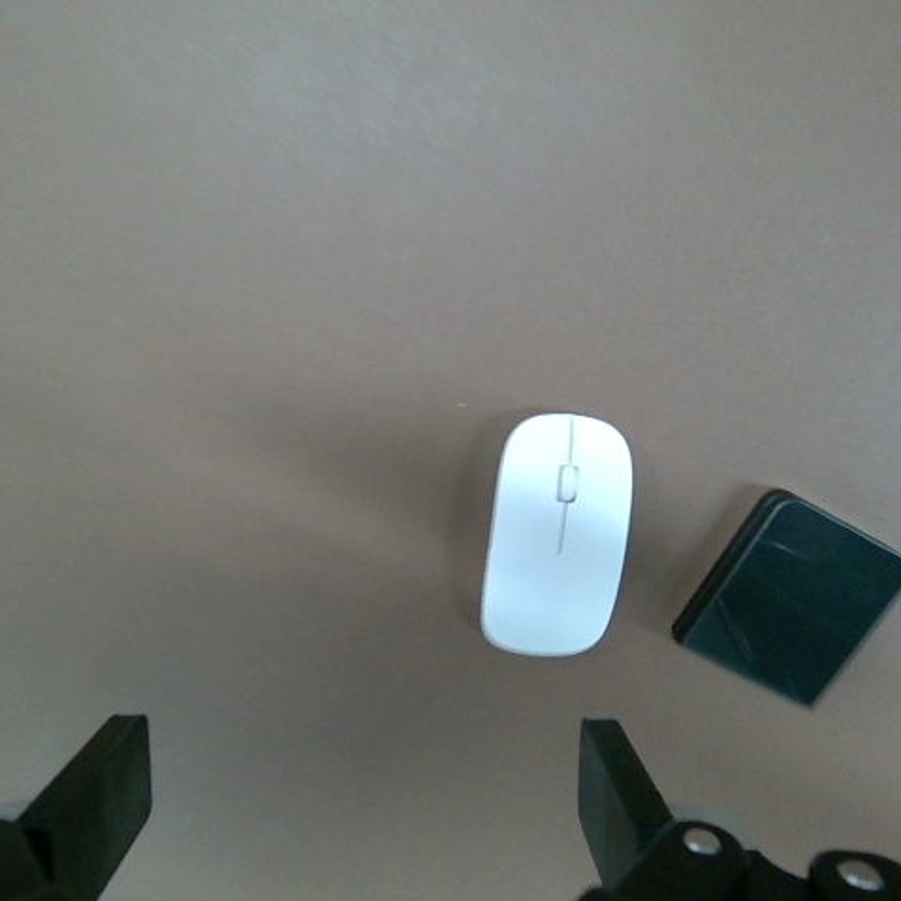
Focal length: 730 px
end effector advance needed to reach the phone: 15 centimeters
the mouse fingertip range: 16 centimeters
the phone lateral position vs fingertips: 18 centimeters right
